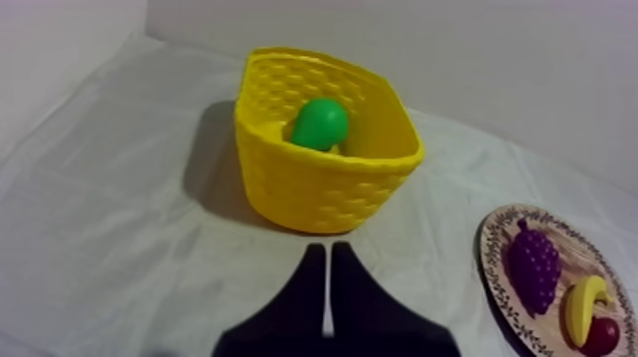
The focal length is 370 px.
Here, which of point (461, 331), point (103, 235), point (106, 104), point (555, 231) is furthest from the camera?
point (555, 231)

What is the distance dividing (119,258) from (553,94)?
0.821 m

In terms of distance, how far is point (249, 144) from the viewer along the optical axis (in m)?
0.315

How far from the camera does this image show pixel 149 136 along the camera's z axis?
0.431 metres

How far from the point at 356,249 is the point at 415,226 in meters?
0.097

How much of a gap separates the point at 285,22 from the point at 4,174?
0.515 metres

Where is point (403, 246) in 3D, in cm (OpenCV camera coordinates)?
(9.7, 7.5, 41.1)

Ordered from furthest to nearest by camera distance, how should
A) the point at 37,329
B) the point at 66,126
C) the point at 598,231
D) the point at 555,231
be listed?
the point at 598,231 > the point at 555,231 > the point at 66,126 > the point at 37,329

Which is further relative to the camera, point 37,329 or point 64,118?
point 64,118

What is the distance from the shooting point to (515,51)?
24.31 inches

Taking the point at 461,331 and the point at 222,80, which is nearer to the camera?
the point at 461,331

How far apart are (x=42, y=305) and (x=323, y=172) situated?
27.1cm

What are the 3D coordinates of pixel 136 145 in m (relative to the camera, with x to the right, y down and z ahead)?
(-0.224, -0.044, 0.411)

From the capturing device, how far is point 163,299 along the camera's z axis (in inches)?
10.94

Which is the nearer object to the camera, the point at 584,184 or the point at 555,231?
the point at 555,231

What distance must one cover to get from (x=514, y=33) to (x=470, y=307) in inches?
20.82

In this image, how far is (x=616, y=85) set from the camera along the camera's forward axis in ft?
2.060

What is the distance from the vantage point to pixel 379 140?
450 millimetres

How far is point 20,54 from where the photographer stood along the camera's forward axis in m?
0.312

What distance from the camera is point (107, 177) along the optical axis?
35.9cm

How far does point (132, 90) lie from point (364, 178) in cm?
39.2

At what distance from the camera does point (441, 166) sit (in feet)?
1.870

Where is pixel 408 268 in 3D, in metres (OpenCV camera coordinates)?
(0.098, 0.095, 0.386)
